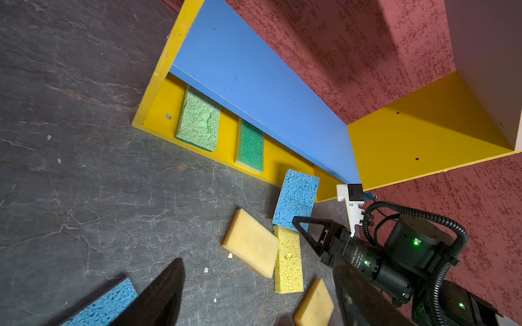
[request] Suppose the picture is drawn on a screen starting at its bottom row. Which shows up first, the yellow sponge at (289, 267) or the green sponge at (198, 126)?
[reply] the yellow sponge
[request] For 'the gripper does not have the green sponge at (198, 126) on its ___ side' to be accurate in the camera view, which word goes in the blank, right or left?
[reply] right
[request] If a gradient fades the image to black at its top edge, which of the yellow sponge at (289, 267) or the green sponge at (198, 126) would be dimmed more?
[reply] the green sponge
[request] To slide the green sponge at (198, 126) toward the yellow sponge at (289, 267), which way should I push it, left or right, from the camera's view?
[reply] right
